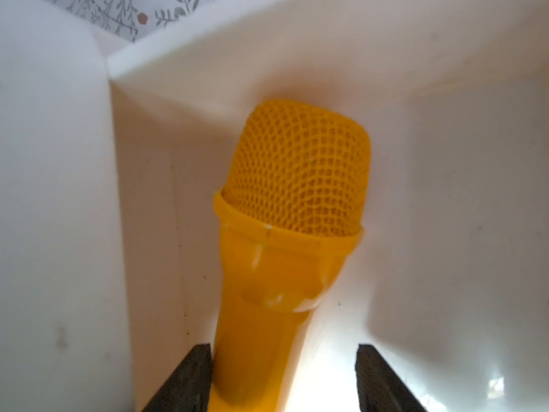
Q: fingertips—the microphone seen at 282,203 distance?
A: 5.8 cm
